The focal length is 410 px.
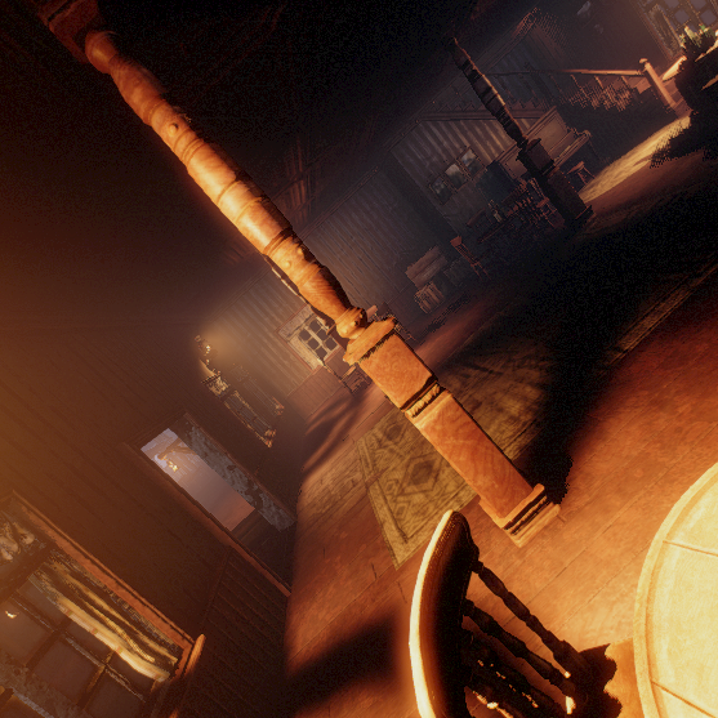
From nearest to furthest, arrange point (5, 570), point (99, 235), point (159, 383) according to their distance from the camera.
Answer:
point (99, 235) → point (159, 383) → point (5, 570)

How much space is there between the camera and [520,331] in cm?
535

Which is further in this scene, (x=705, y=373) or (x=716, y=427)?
(x=705, y=373)

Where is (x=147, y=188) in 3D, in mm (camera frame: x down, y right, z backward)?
(-1648, -2048, -4090)

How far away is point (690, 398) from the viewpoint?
8.39ft

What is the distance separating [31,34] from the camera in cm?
216

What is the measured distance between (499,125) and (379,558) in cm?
1094

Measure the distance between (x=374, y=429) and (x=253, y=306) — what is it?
6.52m

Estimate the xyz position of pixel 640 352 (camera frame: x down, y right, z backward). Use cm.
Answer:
(-5, 228, -329)

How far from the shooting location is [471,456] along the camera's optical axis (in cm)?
255

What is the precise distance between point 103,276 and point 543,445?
5.02 meters

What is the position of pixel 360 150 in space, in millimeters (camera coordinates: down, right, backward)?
(-4507, 40, -9007)

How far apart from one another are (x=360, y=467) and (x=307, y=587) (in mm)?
1873

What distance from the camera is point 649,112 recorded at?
8.75 meters

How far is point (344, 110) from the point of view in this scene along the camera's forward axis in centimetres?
634

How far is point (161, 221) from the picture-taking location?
486cm

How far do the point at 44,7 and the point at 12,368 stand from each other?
112 inches

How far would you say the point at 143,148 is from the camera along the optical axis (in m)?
3.55

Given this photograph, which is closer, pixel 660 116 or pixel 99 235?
pixel 99 235

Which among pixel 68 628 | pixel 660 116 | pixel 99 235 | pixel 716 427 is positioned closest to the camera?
pixel 716 427

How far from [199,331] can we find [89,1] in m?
8.33

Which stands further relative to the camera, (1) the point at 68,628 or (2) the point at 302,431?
(1) the point at 68,628

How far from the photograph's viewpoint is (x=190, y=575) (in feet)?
11.5
